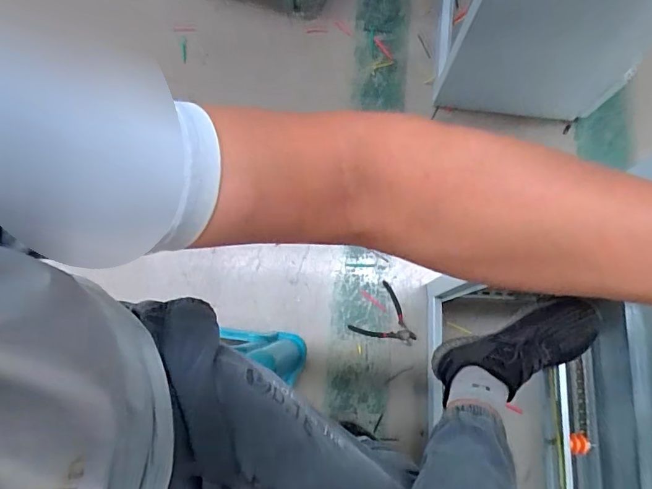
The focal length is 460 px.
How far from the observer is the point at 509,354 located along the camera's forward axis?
727 millimetres

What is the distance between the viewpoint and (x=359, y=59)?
130.6 cm

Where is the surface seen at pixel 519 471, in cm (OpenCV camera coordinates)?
(43.3, 50.6, 102.9)

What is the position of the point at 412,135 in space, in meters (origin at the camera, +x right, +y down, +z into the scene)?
(0.047, -0.059, 0.250)

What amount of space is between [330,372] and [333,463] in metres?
0.58

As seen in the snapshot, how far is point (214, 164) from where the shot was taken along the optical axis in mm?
224

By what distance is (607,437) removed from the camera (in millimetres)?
938

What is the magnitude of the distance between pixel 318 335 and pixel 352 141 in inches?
34.20

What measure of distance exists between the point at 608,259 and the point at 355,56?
122.0cm

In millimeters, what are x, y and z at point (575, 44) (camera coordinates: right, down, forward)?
(531, -424, 982)

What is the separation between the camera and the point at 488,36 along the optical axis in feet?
3.31

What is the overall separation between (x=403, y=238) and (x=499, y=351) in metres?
0.54

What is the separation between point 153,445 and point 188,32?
139.1 centimetres

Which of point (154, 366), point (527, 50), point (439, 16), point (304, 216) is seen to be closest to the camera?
point (304, 216)

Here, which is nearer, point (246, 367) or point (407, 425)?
point (246, 367)

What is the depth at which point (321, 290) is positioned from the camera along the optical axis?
1.10 m

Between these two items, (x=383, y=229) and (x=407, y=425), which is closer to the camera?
(x=383, y=229)

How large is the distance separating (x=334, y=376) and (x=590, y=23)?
92.3 cm

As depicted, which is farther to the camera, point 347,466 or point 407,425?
point 407,425

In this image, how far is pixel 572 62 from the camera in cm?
101.8

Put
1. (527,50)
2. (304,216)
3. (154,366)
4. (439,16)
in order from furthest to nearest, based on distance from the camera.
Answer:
1. (439,16)
2. (527,50)
3. (154,366)
4. (304,216)

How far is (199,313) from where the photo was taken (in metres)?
0.51

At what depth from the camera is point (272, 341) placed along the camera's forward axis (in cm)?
95.6
